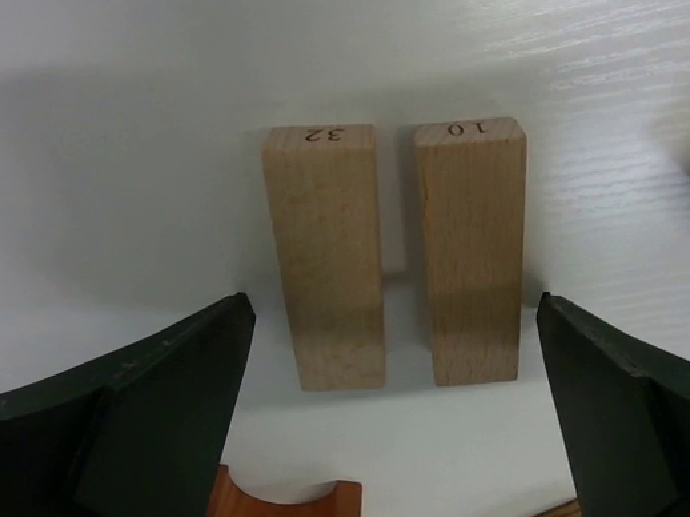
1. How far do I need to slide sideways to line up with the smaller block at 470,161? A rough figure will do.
Right by 2 centimeters.
